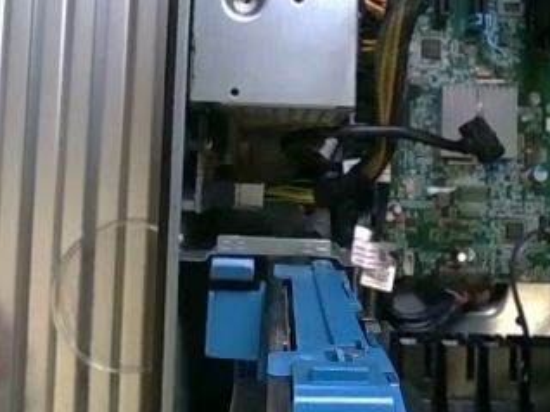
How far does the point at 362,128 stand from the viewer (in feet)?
1.047

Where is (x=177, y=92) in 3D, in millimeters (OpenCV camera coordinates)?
(-37, -43, 253)

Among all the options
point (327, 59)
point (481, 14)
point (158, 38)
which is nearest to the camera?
point (327, 59)

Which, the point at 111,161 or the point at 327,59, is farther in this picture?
the point at 111,161

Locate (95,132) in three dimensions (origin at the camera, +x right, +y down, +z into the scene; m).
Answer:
(-0.113, -0.047, 0.429)

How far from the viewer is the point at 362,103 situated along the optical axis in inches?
14.01

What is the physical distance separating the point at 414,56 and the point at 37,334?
0.290 m

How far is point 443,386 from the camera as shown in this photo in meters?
0.333

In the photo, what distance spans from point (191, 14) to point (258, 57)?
31 millimetres

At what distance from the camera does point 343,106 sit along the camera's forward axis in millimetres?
256

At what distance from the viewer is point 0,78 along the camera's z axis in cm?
42.8

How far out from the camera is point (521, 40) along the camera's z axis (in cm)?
39.9

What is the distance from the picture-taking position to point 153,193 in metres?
0.429

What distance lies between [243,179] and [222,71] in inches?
3.43

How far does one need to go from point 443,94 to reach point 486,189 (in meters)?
0.062

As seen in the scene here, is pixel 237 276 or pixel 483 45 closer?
pixel 237 276

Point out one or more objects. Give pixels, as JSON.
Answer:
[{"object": "carrier", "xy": [319, 386]}]

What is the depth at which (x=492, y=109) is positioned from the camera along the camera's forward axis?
0.393 metres
